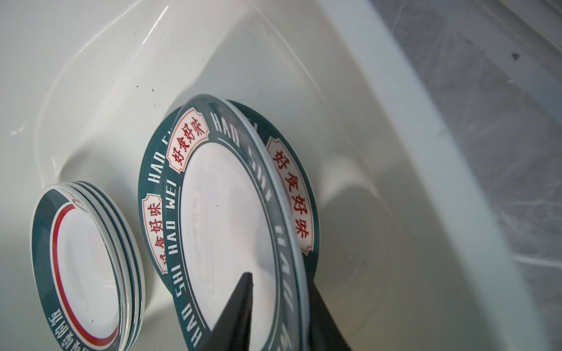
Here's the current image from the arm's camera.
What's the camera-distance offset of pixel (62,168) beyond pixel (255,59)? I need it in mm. That's about 115 mm.
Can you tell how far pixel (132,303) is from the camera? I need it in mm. 194 mm or so.
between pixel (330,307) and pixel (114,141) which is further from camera It's pixel (114,141).
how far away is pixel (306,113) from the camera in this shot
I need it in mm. That's 136 mm.
